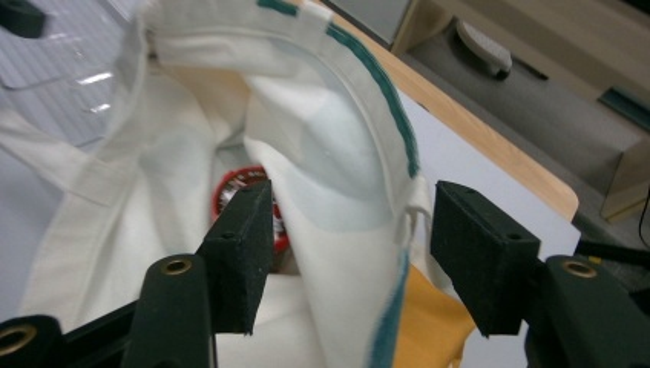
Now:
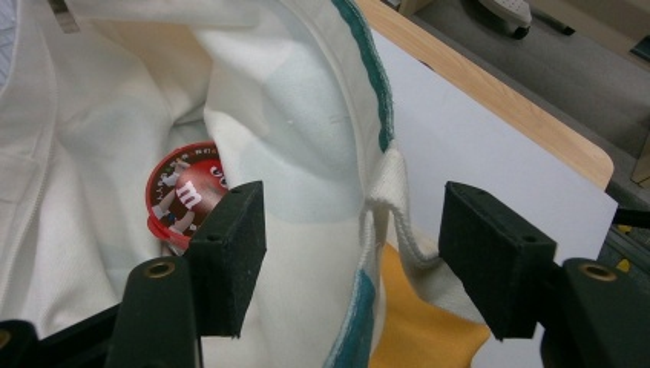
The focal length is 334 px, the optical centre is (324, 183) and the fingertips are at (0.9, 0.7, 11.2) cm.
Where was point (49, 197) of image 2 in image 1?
[131, 203]
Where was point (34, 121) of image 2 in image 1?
[131, 144]
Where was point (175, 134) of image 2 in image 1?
[217, 156]
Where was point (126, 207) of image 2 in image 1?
[182, 216]
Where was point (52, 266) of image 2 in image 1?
[137, 259]
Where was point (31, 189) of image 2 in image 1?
[119, 196]
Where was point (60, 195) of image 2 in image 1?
[139, 203]
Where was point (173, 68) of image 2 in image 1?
[219, 103]
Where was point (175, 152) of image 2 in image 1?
[232, 173]
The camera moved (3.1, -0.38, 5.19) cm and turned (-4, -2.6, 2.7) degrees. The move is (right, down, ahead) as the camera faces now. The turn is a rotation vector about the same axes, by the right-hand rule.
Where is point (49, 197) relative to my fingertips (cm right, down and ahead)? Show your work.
Match in image 1: (131, 203)
Lens distortion: small
Without the rotation = (131, 203) rotated by (4, 2.6, -2.7) degrees = (152, 188)
Parallax in x = 152 - 49 = 103 px
Pixels from centre = 152 - 324 = -172 px
Depth = (focal length · move right - pixels from centre · move ahead) / parallax = (334 · 3.1 - (-172) · 5.19) / 103 = (1035.4 - (-892.68)) / 103 = 1928.08 / 103 = 18.7 cm
Right of the camera = (x - centre x) · depth / focal length = (49 - 324) · 18.7 / 334 = -15.4 cm
Down from the camera = (y - centre y) · depth / focal length = (197 - 183) · 18.7 / 334 = 0.8 cm
From the fingertips = (right, down, depth) - fingertips = (-15.4, 0.8, 18.7) - (0.9, 0.7, 11.2) = (-16.3, 0.1, 7.5) cm
Between the fingers? no
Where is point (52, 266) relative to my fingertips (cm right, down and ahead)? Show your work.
Match in image 1: (137, 259)
Lens distortion: small
Without the rotation = (137, 259) rotated by (4, 2.6, -2.7) degrees = (162, 241)
Parallax in x = 162 - 52 = 110 px
Pixels from centre = 162 - 324 = -162 px
Depth = (focal length · move right - pixels from centre · move ahead) / parallax = (334 · 3.1 - (-162) · 5.19) / 110 = (1035.4 - (-840.78)) / 110 = 1876.18 / 110 = 17.1 cm
Right of the camera = (x - centre x) · depth / focal length = (52 - 324) · 17.1 / 334 = -13.9 cm
Down from the camera = (y - centre y) · depth / focal length = (266 - 183) · 17.1 / 334 = 4.2 cm
From the fingertips = (right, down, depth) - fingertips = (-13.9, 4.2, 17.1) - (0.9, 0.7, 11.2) = (-14.8, 3.5, 5.9) cm
Between the fingers? no
